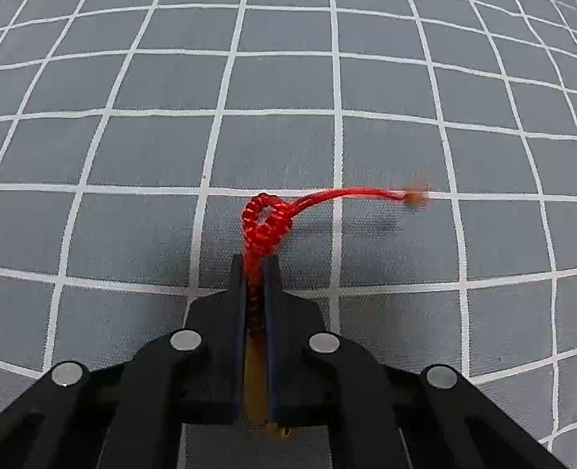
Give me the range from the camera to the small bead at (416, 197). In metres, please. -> 0.143 metres
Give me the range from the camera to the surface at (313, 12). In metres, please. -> 0.176 metres
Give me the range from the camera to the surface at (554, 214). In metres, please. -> 0.146 metres
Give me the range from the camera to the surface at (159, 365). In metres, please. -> 0.072 metres
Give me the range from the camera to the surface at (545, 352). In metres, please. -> 0.126 metres
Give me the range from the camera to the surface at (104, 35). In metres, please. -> 0.159 metres
